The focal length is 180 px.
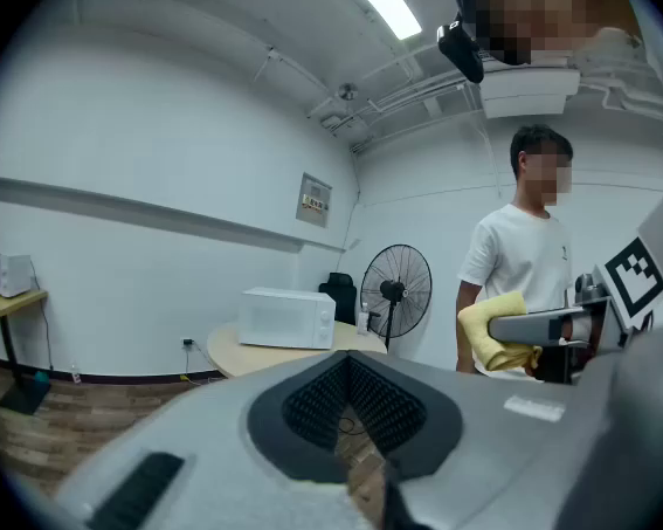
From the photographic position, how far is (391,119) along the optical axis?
1.93m

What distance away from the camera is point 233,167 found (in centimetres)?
133.3

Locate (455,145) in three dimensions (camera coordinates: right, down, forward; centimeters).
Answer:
(135.7, -134.2, 147.3)

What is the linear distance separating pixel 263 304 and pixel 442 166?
2.15m

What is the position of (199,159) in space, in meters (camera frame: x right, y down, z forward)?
(-1.079, -0.848, 1.130)

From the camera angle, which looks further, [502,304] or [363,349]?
[363,349]

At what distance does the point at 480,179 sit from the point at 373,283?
59.38 inches

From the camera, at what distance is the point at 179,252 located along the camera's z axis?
3.987 feet

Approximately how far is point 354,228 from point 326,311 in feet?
5.63

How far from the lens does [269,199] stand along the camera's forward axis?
1.60 meters

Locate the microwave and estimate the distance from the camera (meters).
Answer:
[288, 317], 0.802 meters

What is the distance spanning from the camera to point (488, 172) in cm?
124.8

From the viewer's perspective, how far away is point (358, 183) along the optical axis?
2.44m

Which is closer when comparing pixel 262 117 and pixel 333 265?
pixel 262 117

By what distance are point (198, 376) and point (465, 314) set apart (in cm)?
203.2

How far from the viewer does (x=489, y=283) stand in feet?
1.73

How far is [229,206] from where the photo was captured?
1.35 metres

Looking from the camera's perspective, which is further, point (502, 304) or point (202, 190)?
point (202, 190)
